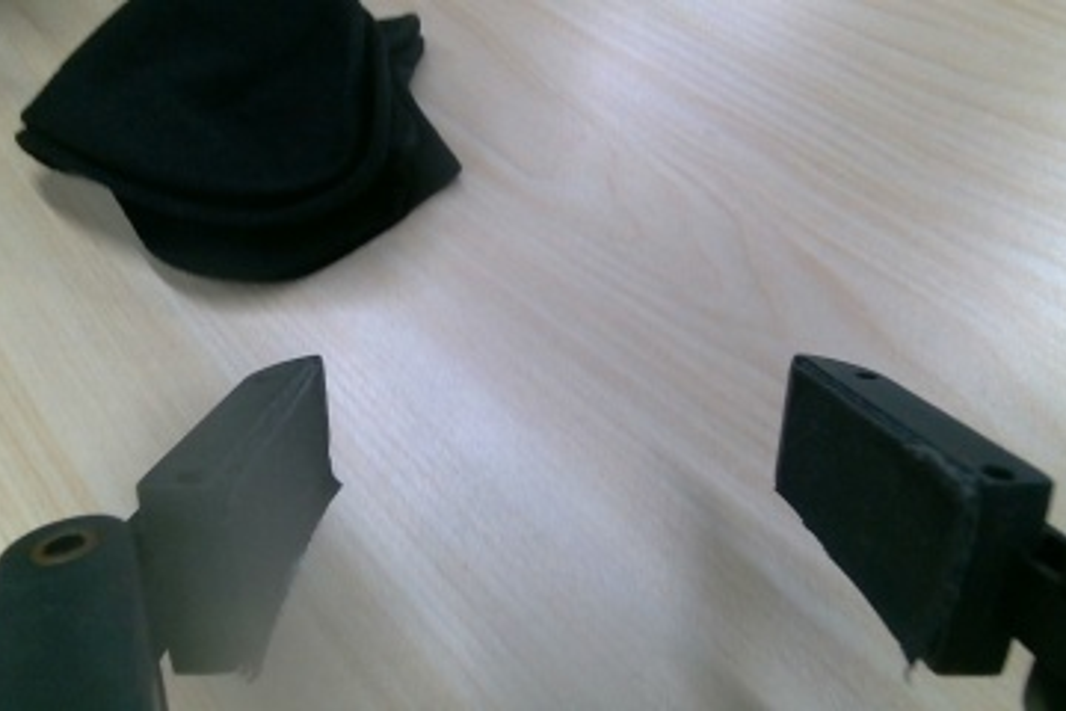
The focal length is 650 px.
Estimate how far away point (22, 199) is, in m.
0.167
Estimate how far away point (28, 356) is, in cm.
14.1
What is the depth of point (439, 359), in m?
0.140
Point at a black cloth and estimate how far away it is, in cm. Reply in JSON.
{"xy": [223, 108], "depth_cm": 15.8}
